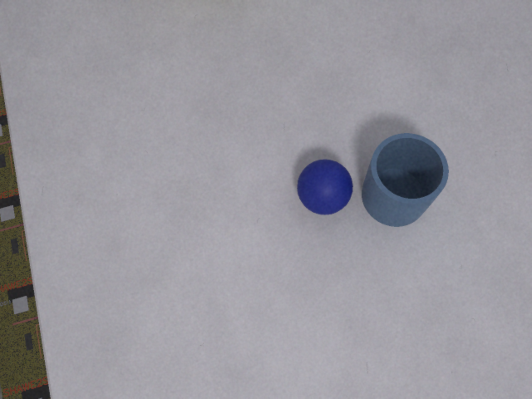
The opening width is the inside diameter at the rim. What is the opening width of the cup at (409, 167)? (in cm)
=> 4 centimeters
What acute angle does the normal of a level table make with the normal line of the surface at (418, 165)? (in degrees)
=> 88 deg
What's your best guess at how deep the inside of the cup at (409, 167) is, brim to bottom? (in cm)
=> 5 centimeters
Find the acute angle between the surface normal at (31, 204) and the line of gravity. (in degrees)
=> 0 deg
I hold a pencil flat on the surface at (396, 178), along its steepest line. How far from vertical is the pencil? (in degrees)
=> 90 deg
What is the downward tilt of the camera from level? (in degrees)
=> 69 deg
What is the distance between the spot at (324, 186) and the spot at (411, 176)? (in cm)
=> 8 centimeters
